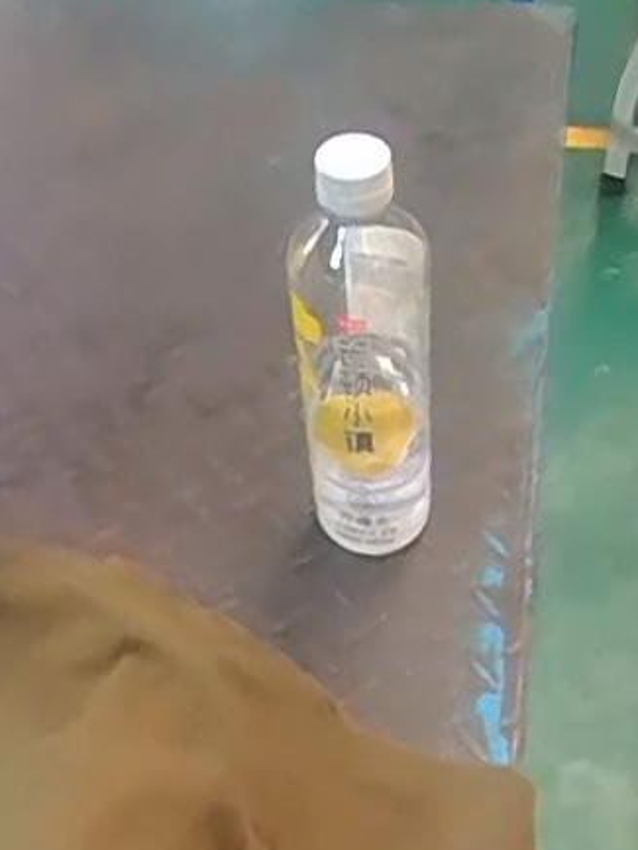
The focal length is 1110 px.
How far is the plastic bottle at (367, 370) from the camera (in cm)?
52.0
